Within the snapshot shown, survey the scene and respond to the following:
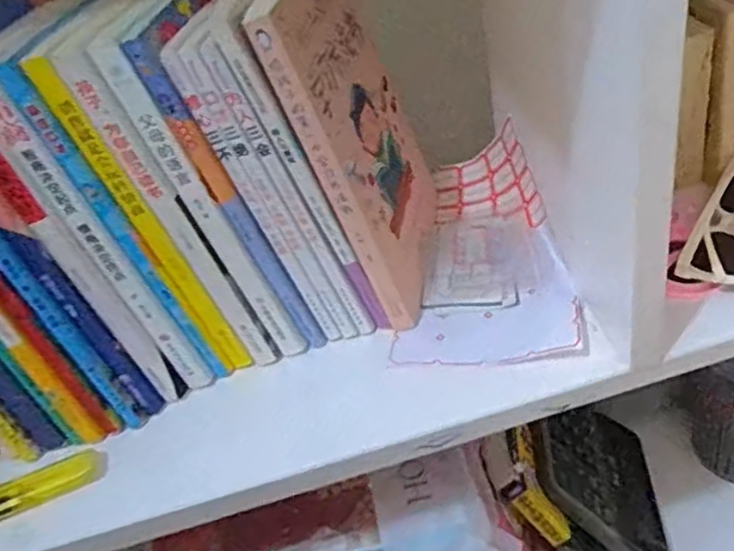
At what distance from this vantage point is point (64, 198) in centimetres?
35.1

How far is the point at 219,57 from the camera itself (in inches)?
13.04

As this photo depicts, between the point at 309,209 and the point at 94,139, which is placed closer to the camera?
the point at 94,139

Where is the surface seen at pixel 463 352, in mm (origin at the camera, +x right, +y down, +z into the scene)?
(61, 45, 411)

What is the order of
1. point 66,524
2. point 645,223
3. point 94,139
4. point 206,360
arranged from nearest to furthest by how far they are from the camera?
point 645,223, point 94,139, point 66,524, point 206,360

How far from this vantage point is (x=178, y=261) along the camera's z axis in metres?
0.39

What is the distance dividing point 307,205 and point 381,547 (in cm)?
24.4

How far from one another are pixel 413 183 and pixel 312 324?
12.9cm

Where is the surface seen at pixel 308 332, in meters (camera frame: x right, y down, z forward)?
(-0.033, 0.033, 0.433)

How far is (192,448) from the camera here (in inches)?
15.90

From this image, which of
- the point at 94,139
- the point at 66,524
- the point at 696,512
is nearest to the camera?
the point at 94,139

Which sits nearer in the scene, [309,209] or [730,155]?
[309,209]

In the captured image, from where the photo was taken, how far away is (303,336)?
43.4 cm

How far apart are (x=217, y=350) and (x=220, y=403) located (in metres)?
0.03

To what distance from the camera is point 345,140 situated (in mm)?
382

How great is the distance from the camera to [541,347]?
393 millimetres

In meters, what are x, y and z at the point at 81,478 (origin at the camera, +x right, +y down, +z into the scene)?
(-0.145, 0.103, 0.394)

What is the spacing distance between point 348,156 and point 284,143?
0.04 m

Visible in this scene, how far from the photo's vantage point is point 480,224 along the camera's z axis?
49.4 cm

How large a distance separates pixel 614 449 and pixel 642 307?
0.45m

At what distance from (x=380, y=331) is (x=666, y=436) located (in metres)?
0.50

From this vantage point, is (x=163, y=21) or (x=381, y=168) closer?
(x=163, y=21)

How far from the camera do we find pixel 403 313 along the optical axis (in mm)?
432
